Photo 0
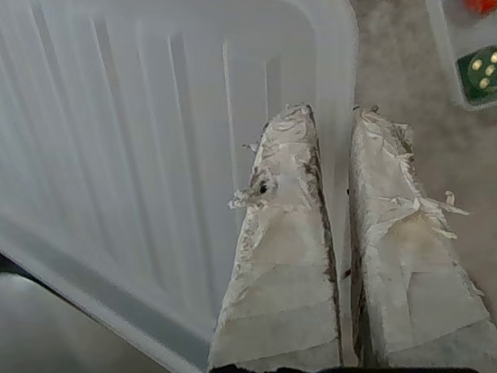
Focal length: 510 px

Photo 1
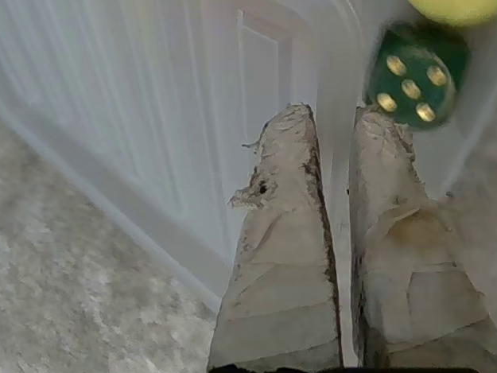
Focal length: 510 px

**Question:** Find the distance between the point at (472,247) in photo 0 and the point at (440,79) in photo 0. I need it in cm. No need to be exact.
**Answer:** 21 centimeters

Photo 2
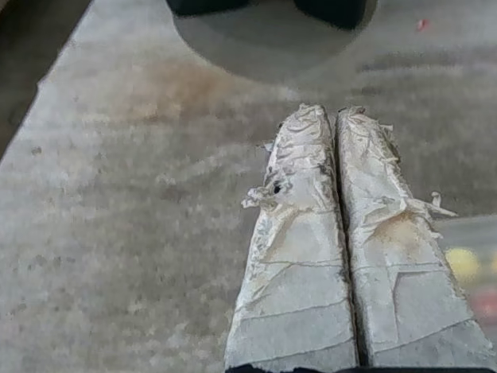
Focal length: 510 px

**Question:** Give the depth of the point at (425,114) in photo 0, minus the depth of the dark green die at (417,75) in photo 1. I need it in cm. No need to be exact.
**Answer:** 33 centimeters

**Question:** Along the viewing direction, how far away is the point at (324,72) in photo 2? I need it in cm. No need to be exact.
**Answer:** 126 centimeters

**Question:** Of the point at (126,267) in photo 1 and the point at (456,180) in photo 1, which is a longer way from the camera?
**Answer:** the point at (126,267) in photo 1

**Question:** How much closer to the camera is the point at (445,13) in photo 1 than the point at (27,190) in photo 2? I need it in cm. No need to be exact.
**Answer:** 83 centimeters

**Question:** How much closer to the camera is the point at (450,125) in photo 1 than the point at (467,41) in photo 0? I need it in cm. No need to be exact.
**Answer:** 26 centimeters

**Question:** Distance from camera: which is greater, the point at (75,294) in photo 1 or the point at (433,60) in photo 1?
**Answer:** the point at (75,294) in photo 1

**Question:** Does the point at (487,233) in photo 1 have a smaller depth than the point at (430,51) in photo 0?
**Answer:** yes

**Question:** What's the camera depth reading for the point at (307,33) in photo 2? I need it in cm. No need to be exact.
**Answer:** 140 centimeters

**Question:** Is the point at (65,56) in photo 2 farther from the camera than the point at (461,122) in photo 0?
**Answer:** yes

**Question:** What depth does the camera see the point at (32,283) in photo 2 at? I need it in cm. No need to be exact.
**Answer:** 93 centimeters

